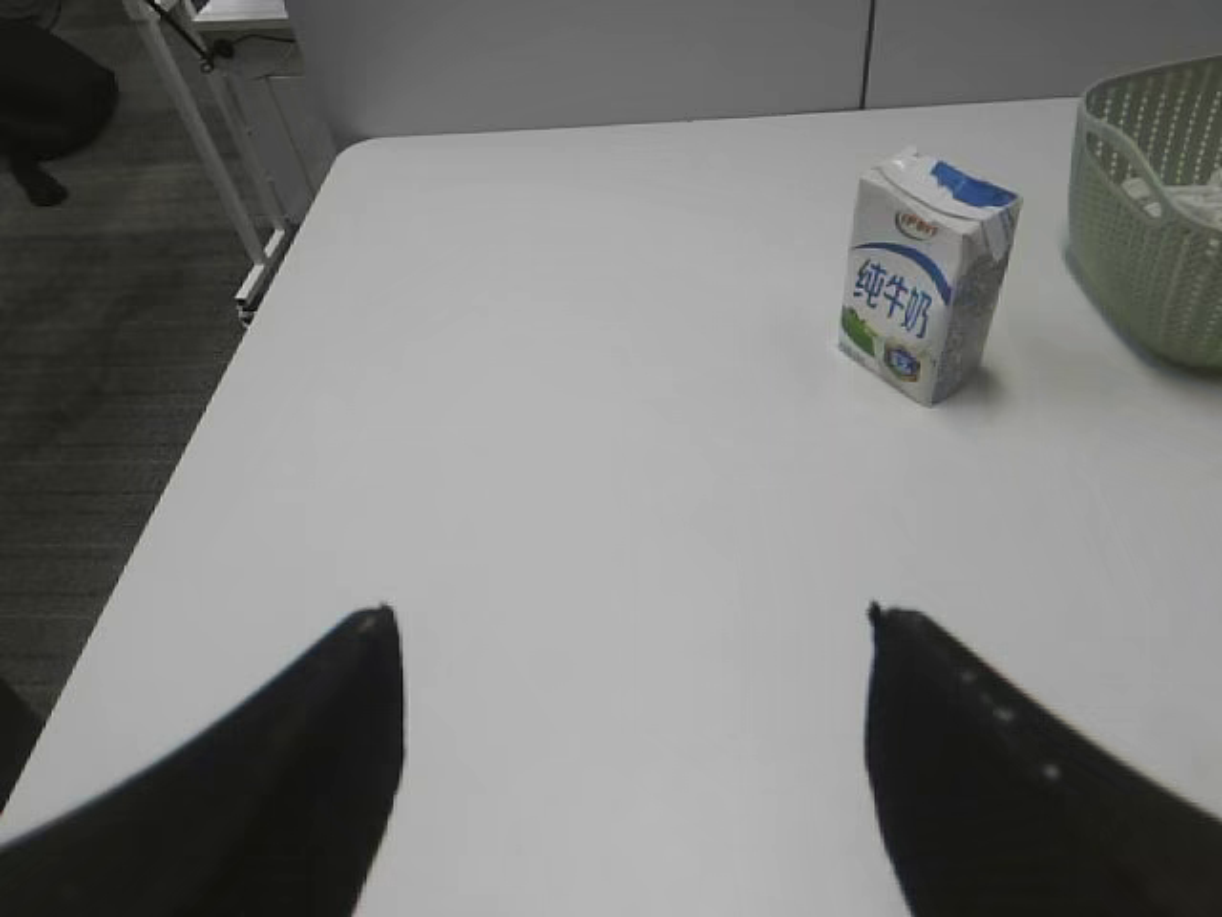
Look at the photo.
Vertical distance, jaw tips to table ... 9.1 inches.
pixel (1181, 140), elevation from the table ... 1.4 inches.
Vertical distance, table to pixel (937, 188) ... 4.1 inches.
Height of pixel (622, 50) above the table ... 2.0 inches.
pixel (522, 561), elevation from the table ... 0.0 inches.
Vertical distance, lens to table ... 13.3 inches.
